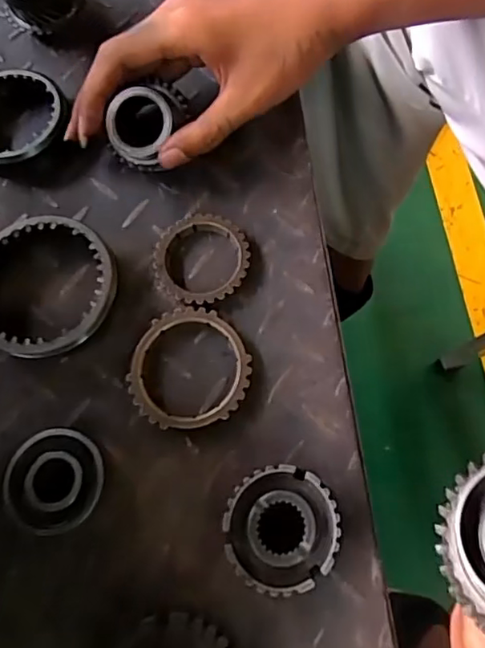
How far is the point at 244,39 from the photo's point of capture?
299 millimetres

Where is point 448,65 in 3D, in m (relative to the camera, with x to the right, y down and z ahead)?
(0.162, -0.202, 0.413)

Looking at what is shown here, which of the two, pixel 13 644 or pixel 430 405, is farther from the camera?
pixel 430 405

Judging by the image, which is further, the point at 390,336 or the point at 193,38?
the point at 390,336

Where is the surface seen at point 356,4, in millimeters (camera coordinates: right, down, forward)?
(66, -185, 304)

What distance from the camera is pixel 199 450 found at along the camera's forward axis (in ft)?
1.06

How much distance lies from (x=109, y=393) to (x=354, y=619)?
0.17 metres

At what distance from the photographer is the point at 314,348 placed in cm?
33.2

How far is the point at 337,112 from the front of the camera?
19.97 inches

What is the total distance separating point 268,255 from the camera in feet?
1.14

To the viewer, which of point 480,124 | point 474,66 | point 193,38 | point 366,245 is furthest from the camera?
point 366,245

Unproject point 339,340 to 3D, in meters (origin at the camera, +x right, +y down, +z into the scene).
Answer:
(0.057, 0.008, 0.333)

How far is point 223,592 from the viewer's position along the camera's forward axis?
0.31m

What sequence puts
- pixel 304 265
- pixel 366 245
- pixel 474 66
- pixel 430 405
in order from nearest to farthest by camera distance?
1. pixel 304 265
2. pixel 474 66
3. pixel 366 245
4. pixel 430 405

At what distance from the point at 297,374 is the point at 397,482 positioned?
0.71 m

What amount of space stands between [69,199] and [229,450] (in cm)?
18.6

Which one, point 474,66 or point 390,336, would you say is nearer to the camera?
point 474,66

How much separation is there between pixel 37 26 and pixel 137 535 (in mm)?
332

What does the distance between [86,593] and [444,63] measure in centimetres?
42.1

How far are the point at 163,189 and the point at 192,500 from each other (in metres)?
0.19

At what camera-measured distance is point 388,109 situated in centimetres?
49.6

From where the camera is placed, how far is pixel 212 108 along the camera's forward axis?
12.58 inches

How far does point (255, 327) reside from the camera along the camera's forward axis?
0.34 m
